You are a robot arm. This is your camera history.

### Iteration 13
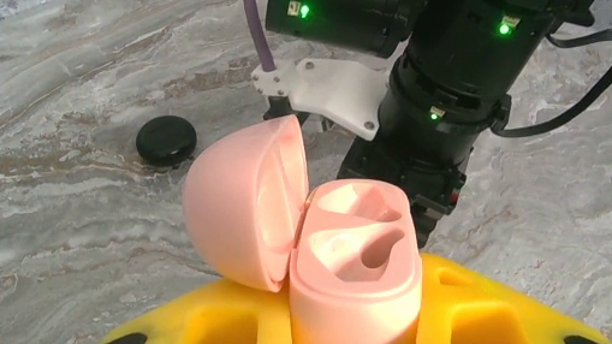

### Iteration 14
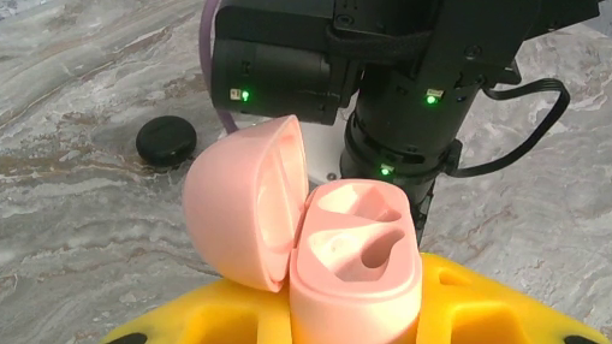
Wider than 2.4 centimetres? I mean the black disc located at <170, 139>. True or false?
true
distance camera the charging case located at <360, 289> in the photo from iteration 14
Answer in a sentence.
The camera sees the charging case located at <360, 289> in the photo from iteration 14 at a depth of 6.4 centimetres.
